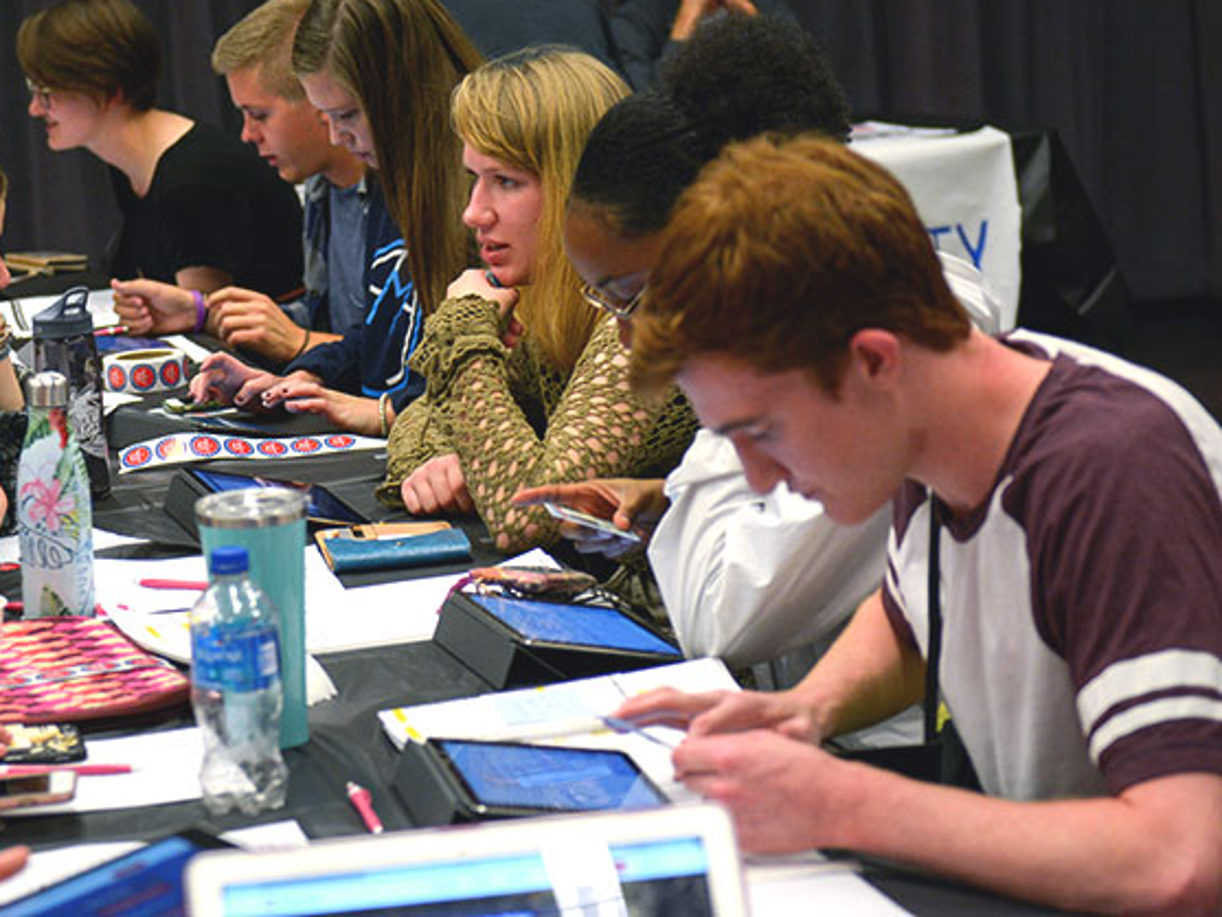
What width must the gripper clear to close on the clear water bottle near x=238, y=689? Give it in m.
Approx. 0.07m
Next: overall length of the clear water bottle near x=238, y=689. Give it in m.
Approx. 0.20m
